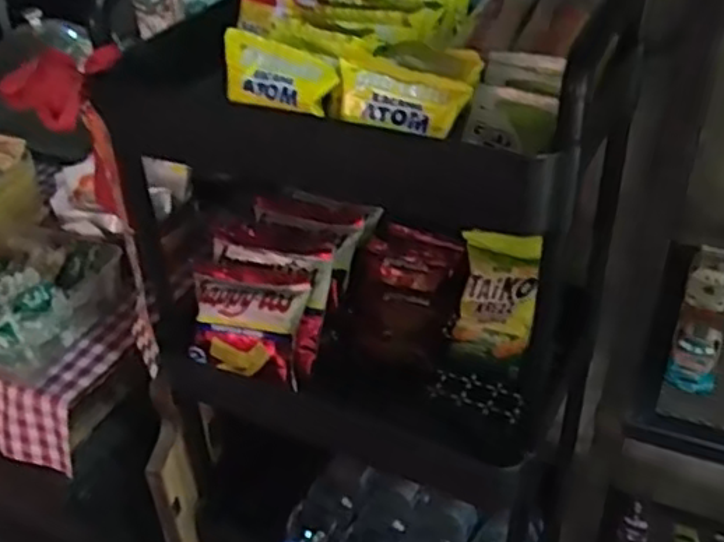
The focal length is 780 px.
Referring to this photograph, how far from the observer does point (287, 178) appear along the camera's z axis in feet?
3.881

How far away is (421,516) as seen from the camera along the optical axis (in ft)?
3.213

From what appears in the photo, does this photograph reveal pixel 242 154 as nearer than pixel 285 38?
No

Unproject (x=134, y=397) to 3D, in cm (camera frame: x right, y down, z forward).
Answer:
(-30.3, 16.9, 103.6)

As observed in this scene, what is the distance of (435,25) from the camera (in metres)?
0.675

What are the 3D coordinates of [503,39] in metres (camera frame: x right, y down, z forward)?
(0.111, -0.182, 0.618)

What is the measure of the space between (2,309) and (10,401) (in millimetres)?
105

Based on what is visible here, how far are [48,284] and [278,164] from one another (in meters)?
0.391

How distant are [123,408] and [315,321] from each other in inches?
13.03

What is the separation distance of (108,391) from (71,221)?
22.4 cm

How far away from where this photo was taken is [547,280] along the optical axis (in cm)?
57.3

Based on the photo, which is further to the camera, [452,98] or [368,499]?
[368,499]

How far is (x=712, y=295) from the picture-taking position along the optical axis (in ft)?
2.248

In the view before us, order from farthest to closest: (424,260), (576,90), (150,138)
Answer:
(150,138)
(424,260)
(576,90)

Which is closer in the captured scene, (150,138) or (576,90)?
(576,90)

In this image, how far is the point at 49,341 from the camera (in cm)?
87.1

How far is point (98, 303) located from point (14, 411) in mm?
154

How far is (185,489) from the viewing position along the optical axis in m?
0.963

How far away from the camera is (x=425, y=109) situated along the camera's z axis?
53.9 cm

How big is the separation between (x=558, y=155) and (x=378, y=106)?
0.128 meters

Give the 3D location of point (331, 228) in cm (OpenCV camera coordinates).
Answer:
(-3.5, -4.9, 90.2)

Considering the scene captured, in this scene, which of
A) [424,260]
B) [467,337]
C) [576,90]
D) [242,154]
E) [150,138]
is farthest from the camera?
[242,154]

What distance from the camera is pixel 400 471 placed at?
1049mm
